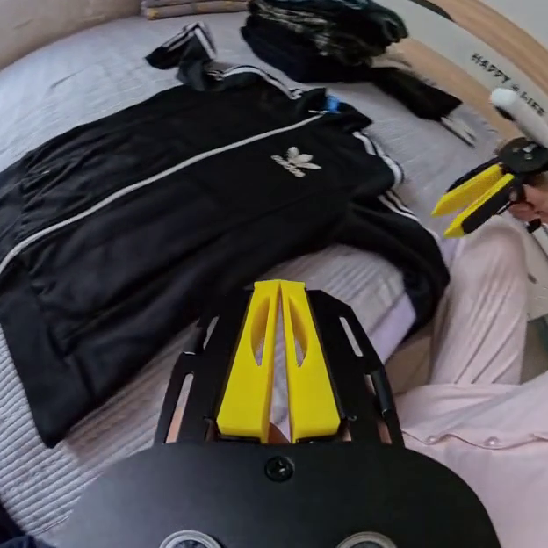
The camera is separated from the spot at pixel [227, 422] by 6 cm.
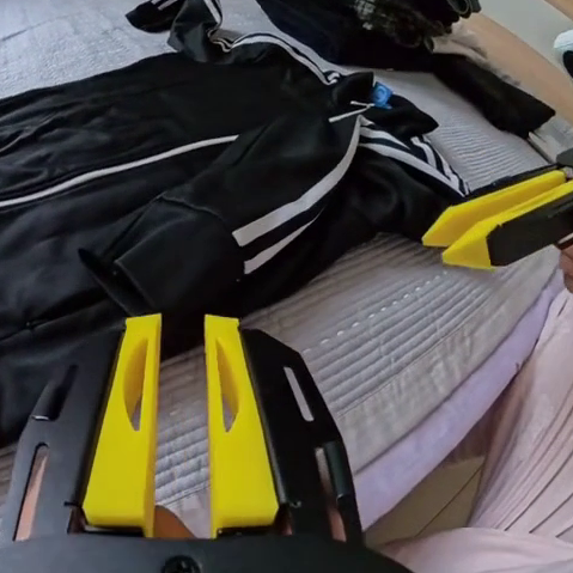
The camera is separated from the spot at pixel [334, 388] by 27 cm.
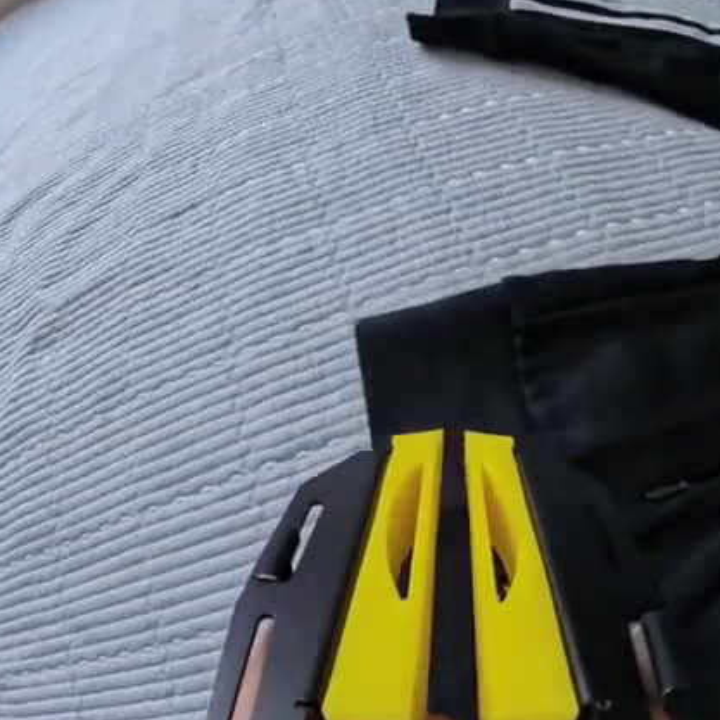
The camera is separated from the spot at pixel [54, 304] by 36 cm.
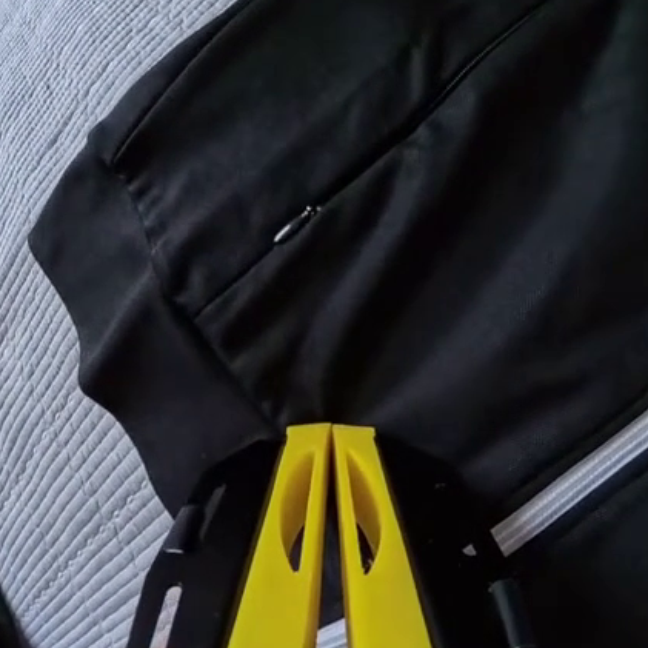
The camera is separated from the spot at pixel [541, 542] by 13 cm.
